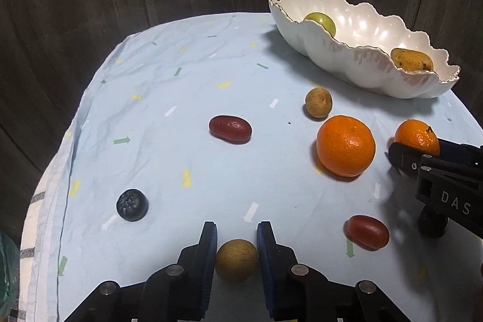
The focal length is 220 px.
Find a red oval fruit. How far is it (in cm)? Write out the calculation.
Pixel: (230, 128)
Edge pixels: (209, 121), (251, 135)
Apparent span = √((251 - 209)² + (135 - 121)²) = 44 px
Physical span ≈ 3.4 cm
Distance from the camera = focal length × physical span / apparent span = 220 × 3.4 / 44 = 17.0 cm
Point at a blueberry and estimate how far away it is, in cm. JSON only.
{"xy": [132, 204], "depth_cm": 13.1}
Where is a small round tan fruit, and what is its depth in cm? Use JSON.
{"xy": [236, 261], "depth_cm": 10.4}
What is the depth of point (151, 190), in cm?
14.7
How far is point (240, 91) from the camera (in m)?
0.21
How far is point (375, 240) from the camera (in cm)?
11.4
